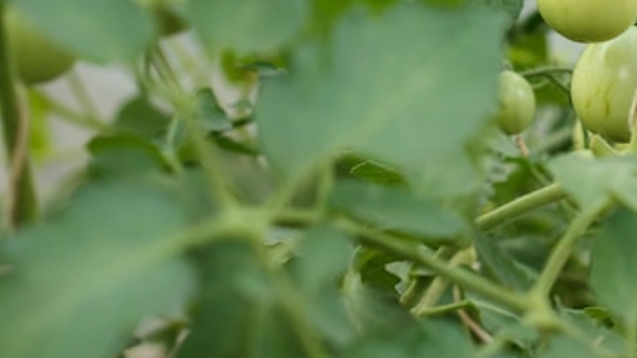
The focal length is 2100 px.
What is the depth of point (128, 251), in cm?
68.3
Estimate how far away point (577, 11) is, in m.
1.06
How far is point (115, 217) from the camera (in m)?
0.69
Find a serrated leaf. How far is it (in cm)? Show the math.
Location: (386, 91)
Endpoints: (257, 122), (499, 66)
Size in the image = sqrt((499 - 257)**2 + (122 - 66)**2) = 248 px
True size ~ 8.7 cm
Distance from the camera = focal length * true size / size in the image = 2100 * 8.7 / 248 = 73.7 cm
